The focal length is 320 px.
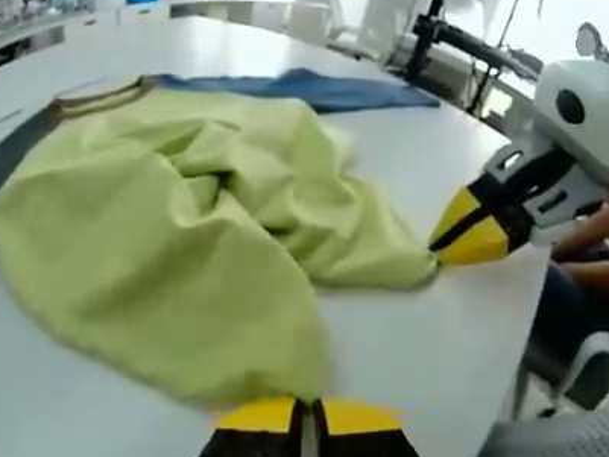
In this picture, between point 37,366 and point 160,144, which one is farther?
point 160,144

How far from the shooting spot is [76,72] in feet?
1.301

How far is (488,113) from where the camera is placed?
189.4 cm

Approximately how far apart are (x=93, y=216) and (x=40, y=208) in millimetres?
42

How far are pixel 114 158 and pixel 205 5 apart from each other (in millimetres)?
3272

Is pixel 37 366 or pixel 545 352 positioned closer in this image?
pixel 37 366

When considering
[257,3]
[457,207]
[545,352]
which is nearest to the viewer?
[457,207]

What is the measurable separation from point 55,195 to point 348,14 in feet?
13.989

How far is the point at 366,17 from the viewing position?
3.727 m

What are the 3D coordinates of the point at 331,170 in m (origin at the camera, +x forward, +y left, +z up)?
(0.209, -0.018, 0.038)

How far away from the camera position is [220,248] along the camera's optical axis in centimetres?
13.4

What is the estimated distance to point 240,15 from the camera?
243.0 cm

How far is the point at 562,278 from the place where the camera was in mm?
558

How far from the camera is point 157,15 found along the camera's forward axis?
5.825ft

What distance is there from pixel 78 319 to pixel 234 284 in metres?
0.081

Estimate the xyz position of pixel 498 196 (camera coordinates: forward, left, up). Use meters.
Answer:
(0.189, -0.130, 0.025)

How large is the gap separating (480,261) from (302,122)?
161mm

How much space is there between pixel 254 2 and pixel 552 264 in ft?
9.308

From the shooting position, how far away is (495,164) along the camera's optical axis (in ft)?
0.652

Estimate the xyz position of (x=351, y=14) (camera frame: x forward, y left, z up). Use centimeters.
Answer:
(341.8, -58.2, 274.0)

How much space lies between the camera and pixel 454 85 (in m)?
2.046

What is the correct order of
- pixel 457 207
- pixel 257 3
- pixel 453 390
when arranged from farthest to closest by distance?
pixel 257 3 > pixel 457 207 > pixel 453 390

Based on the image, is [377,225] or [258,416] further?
[377,225]
